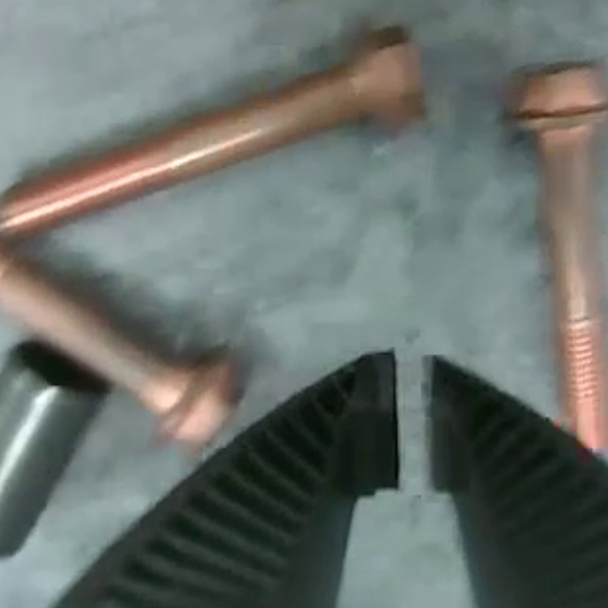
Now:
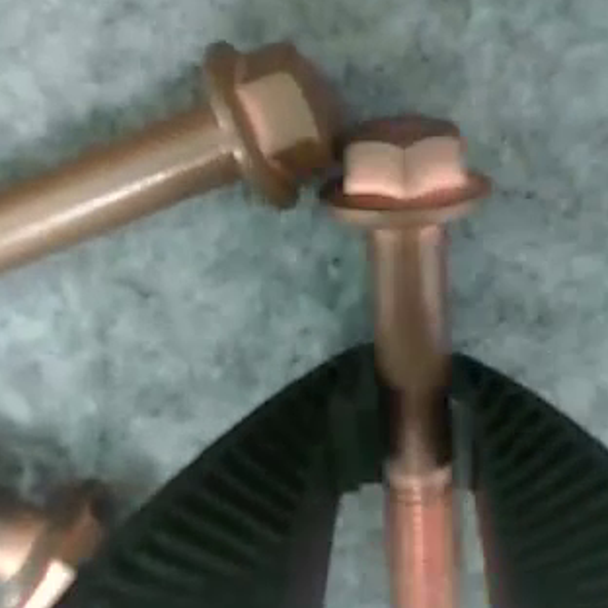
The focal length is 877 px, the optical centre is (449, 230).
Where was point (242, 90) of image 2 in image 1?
[376, 54]
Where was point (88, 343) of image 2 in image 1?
[230, 241]
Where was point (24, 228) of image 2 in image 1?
[204, 146]
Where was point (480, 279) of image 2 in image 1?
[512, 205]
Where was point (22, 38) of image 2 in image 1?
[203, 16]
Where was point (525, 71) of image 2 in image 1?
[553, 55]
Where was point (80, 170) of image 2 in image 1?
[247, 106]
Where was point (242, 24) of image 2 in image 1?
[357, 13]
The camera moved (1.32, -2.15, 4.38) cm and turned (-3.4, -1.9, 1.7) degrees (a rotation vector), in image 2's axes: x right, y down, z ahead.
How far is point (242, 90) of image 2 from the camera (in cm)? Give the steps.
In image 1: (376, 54)
Lens distortion: small
With the camera's turn undone = (376, 54) rotated by (3.4, 1.9, -1.7) degrees = (398, 1)
Disparity in x = 398 − 242 = 156 px
Pixels from centre = 398 − 449 = -51 px
Depth = (focal length × move right − pixels from centre × move ahead) / disparity = (877 × 1.32 − (-51) × 4.38) / 156 = (1157.64 − (-223.38)) / 156 = 1381.02 / 156 = 8.9 cm
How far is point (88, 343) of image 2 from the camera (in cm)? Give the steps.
In image 1: (230, 241)
Lens distortion: small
With the camera's turn undone = (230, 241) rotated by (3.4, 1.9, -1.7) degrees = (260, 195)
Disparity in x = 260 − 88 = 172 px
Pixels from centre = 260 − 449 = -189 px
Depth = (focal length × move right − pixels from centre × move ahead) / disparity = (877 × 1.32 − (-189) × 4.38) / 172 = (1157.64 − (-827.82)) / 172 = 1985.46 / 172 = 11.5 cm
